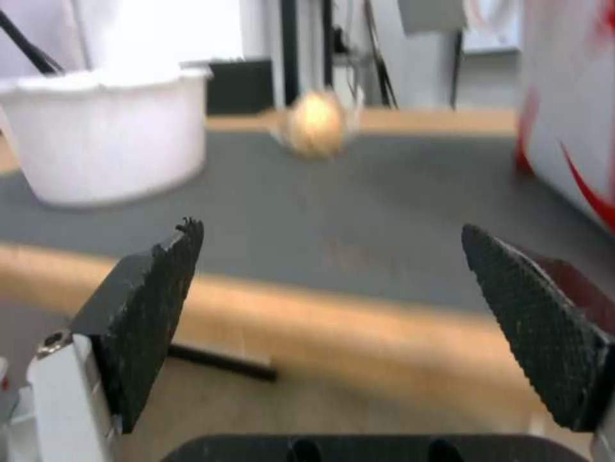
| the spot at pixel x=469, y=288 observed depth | 20.5 centimetres |
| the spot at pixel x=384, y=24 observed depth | 274.1 centimetres |
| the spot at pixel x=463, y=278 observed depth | 21.4 centimetres |
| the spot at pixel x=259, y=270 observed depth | 23.4 centimetres |
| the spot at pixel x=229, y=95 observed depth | 73.8 centimetres |
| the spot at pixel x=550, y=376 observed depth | 7.9 centimetres |
